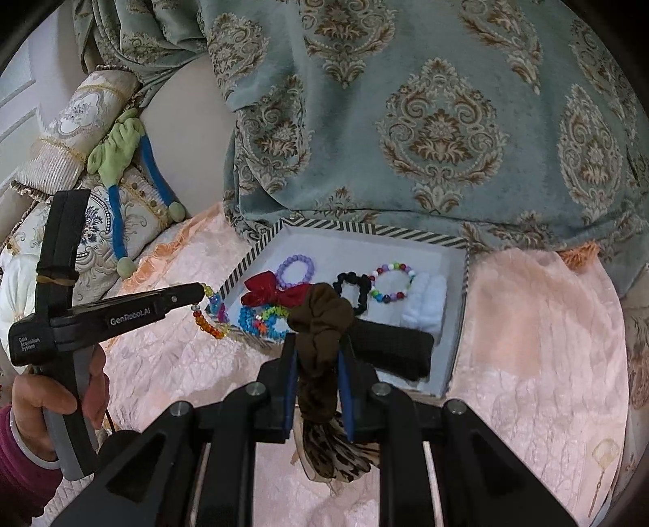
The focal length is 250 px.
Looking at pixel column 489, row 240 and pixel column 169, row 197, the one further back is pixel column 169, row 197.
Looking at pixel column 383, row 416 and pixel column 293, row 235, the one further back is pixel column 293, row 235.
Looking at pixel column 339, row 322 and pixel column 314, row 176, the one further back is pixel column 314, row 176.
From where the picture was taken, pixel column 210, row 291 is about 0.239 metres away.
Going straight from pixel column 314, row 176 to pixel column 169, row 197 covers 0.619 metres.
